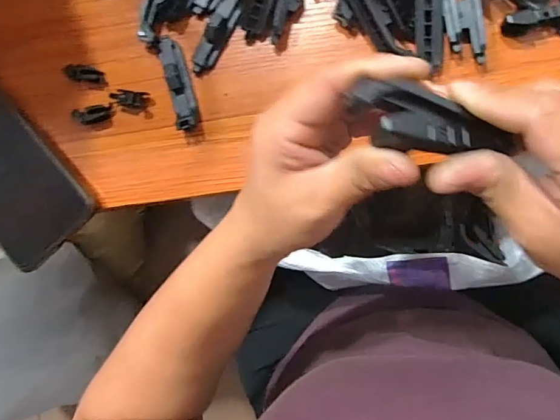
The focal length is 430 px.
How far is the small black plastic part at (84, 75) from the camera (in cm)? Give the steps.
Endpoints: (62, 71), (105, 77)
True size ≈ 3.3 cm
Apparent size = √((105 - 62)² + (77 - 71)²) = 43 px
Distance = focal length × true size / apparent size = 430 × 3.3 / 43 = 33.0 cm
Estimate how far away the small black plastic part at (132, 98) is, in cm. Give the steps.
Endpoints: (109, 96), (150, 100)
True size ≈ 3.2 cm
Apparent size = √((150 - 109)² + (100 - 96)²) = 41 px
Distance = focal length × true size / apparent size = 430 × 3.2 / 41 = 33.6 cm
